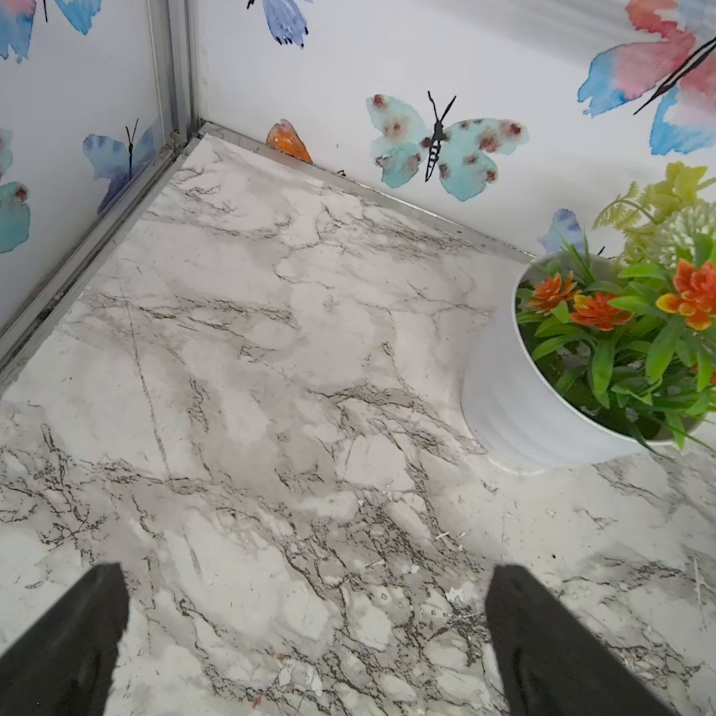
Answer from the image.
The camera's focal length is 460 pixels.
What distance along the pointing axis separates the jaws from the potted plant? No need to be exact.
approximately 15 cm
How far do I need to slide sideways to line up with the potted plant? No need to be exact.
17 cm right
